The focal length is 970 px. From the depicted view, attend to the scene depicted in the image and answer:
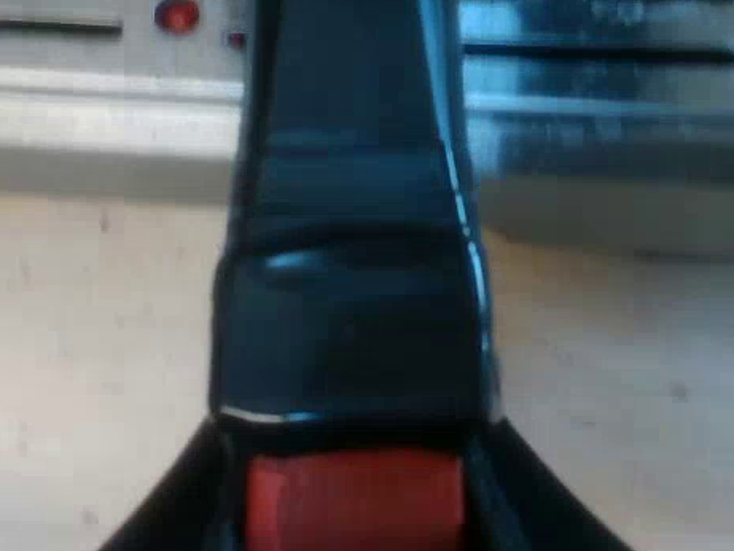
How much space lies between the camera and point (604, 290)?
0.883 feet

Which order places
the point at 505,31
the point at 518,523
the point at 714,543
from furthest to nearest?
the point at 714,543, the point at 505,31, the point at 518,523

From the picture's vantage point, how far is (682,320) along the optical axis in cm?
26.7

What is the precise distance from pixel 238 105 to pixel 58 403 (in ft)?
0.335

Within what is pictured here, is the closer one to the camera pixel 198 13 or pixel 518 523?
pixel 518 523

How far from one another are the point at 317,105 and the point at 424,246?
19 millimetres

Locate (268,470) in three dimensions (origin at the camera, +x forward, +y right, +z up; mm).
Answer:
(86, -9, -17)

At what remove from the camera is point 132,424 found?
26.5cm

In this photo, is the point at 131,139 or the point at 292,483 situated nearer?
the point at 292,483

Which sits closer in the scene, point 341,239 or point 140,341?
point 341,239

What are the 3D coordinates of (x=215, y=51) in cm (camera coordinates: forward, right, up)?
(22.6, -3.5, 5.2)

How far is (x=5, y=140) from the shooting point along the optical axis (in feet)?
0.746

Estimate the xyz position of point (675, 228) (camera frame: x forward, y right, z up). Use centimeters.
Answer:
(23.0, 7.2, 1.1)

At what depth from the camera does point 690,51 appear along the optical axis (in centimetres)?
22.0

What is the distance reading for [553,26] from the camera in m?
0.223

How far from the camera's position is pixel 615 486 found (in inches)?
10.19

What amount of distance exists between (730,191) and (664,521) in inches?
3.59

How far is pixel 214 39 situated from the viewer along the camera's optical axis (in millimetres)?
227

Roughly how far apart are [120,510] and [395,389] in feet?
0.630

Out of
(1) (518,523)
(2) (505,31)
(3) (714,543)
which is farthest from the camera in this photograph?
(3) (714,543)

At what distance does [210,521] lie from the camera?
0.256 ft

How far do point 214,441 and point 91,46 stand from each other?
16.1cm
